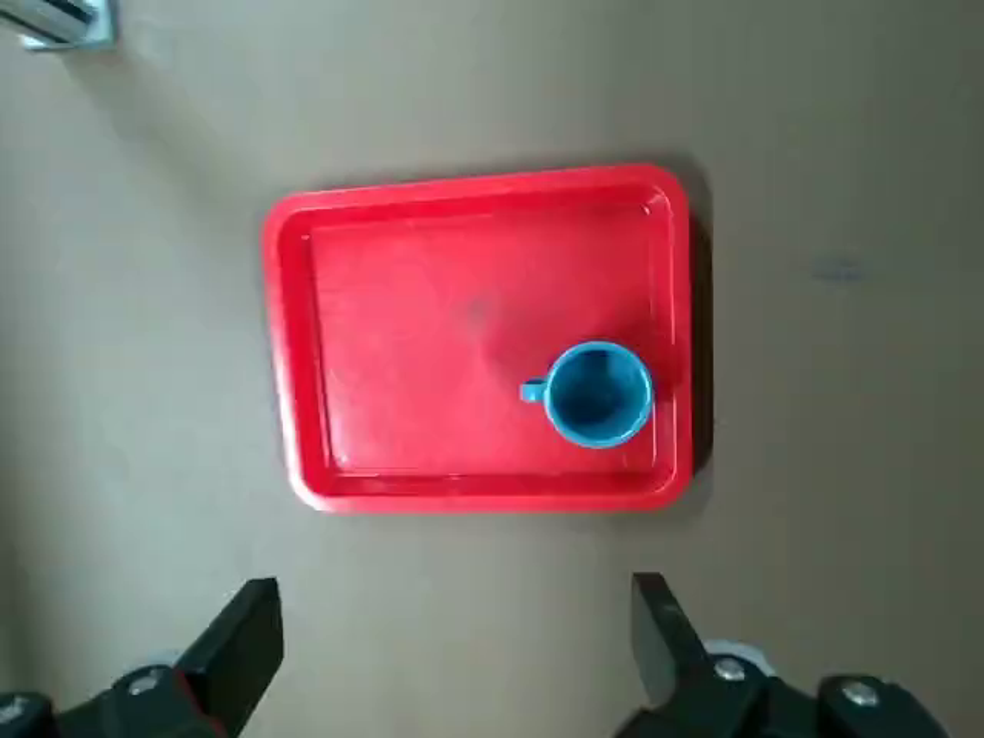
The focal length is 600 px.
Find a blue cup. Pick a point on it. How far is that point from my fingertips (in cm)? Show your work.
Where the fingertips would meet: pixel (461, 580), depth ≈ 15.6 cm
Blue cup: pixel (600, 395), depth ≈ 48.8 cm
Forward = object depth − fingertip depth = 48.8 − 15.6 = 33.2 cm
Right of the fingertips ≈ 9.6 cm
Down from the fingertips ≈ -3.5 cm
Total distance = √(forward² + right² + down²) = √(33.2² + 9.6² + (-3.5)²) = 34.7 cm
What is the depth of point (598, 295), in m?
0.480
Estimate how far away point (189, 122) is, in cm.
50.2
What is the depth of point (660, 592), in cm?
12.4
